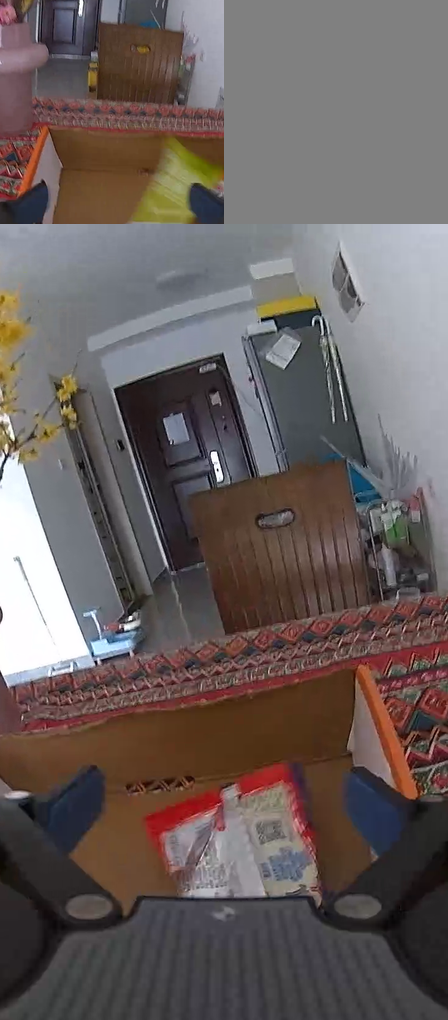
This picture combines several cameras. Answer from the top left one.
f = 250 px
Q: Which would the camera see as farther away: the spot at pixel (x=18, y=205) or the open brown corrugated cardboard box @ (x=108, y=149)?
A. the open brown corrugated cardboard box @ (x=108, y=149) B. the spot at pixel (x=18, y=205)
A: A
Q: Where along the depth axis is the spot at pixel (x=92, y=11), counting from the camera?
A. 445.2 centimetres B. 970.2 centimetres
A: A
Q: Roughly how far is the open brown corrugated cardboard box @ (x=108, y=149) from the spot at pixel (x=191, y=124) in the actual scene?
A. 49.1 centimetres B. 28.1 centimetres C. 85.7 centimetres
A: B
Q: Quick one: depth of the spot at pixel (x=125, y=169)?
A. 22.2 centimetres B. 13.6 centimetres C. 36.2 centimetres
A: C
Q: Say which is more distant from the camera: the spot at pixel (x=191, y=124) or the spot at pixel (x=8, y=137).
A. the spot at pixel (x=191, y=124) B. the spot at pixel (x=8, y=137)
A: A
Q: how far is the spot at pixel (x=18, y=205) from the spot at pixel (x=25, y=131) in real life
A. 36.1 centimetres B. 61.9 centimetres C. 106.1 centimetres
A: A
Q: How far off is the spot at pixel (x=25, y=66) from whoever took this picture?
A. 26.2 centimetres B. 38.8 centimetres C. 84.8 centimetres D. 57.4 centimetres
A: B
